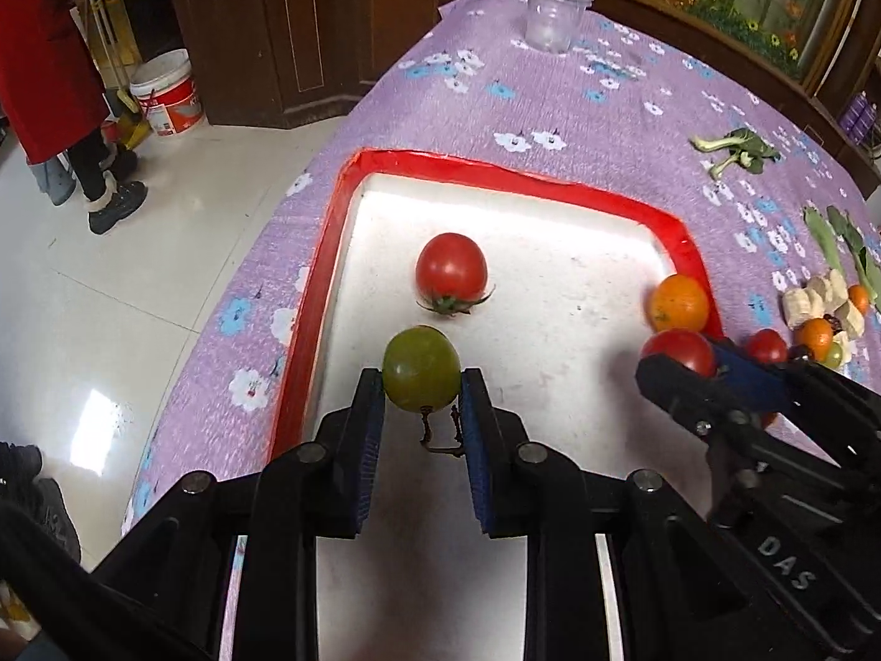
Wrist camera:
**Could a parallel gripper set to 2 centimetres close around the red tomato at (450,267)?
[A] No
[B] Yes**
A

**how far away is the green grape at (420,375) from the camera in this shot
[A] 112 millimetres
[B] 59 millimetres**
A

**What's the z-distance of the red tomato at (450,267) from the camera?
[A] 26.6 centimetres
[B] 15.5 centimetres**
B

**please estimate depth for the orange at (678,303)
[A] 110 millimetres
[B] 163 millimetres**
B

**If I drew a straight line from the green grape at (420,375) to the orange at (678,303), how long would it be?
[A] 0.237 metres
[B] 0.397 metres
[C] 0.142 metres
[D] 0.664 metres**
C

